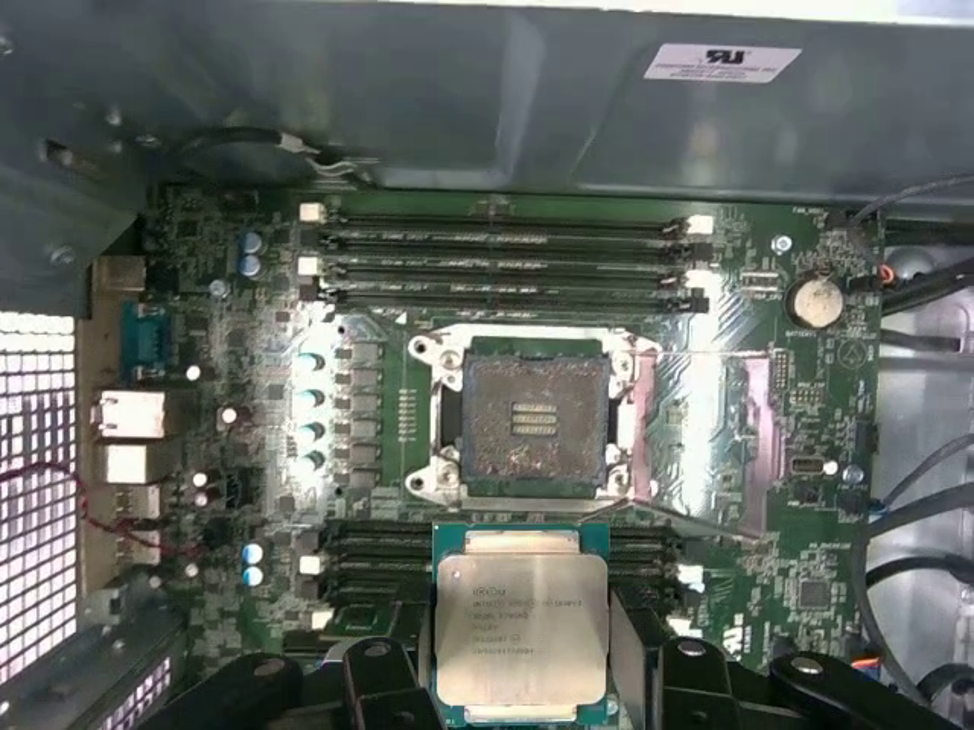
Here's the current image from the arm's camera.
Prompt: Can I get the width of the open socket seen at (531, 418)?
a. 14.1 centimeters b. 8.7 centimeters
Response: b.

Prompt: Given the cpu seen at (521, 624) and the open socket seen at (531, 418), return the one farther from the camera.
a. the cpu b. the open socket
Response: b.

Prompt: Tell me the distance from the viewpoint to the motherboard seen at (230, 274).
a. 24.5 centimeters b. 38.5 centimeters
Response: a.

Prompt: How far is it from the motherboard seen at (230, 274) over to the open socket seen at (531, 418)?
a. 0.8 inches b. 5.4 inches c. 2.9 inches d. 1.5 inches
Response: b.

